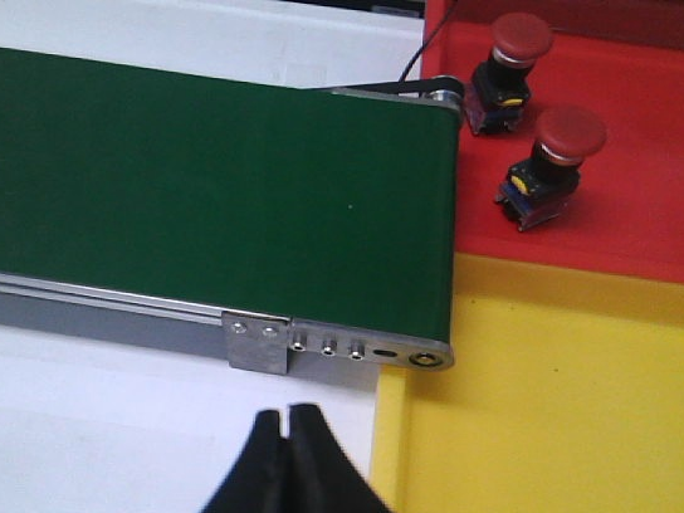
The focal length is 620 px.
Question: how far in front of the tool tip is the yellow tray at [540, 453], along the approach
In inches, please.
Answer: ~7.4 in

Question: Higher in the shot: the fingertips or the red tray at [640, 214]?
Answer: The red tray at [640, 214]

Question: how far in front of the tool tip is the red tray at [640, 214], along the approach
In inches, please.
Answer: ~12.1 in

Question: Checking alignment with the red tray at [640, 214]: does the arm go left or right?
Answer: Right

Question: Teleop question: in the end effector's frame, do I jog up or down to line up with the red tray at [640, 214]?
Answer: Down

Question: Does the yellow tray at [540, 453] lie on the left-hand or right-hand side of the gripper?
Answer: Right

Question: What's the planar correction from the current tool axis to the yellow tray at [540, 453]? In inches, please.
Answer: Right 5.3 in; down 5.2 in

